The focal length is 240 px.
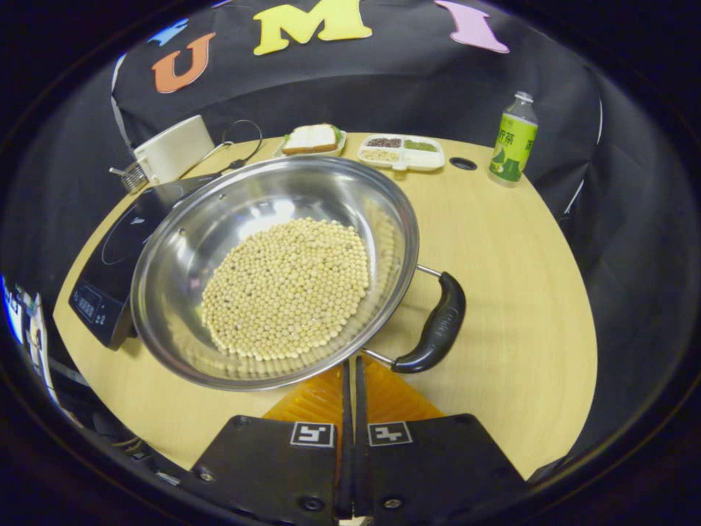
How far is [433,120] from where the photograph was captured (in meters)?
0.54

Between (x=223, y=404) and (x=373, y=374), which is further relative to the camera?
(x=223, y=404)

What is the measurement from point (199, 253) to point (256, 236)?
71 mm

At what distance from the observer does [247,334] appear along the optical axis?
7.04 inches

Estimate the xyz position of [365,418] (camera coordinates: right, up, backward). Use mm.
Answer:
(6, -70, -75)

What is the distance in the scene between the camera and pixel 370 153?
40.4cm

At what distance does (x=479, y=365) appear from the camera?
167mm

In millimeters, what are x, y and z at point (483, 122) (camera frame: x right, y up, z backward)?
(388, 471, -488)

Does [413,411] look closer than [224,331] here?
Yes

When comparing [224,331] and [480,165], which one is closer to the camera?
[224,331]

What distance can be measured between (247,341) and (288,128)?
0.74 meters

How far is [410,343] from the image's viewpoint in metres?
0.19

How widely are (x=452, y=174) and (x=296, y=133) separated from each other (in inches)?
14.13

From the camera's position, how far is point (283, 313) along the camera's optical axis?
0.634 feet

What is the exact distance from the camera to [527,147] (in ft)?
0.82

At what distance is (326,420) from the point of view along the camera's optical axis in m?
0.08

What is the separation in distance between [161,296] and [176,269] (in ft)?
0.13

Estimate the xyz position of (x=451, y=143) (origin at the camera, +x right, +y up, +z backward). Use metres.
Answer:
(0.242, 0.326, -0.458)

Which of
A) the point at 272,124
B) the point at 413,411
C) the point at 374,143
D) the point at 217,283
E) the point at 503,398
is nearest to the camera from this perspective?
the point at 413,411

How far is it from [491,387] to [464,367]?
1.43 inches

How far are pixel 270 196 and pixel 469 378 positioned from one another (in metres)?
0.29

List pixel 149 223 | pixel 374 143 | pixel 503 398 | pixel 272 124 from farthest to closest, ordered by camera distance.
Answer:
pixel 272 124 → pixel 374 143 → pixel 149 223 → pixel 503 398

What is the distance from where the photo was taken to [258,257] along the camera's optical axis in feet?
0.76
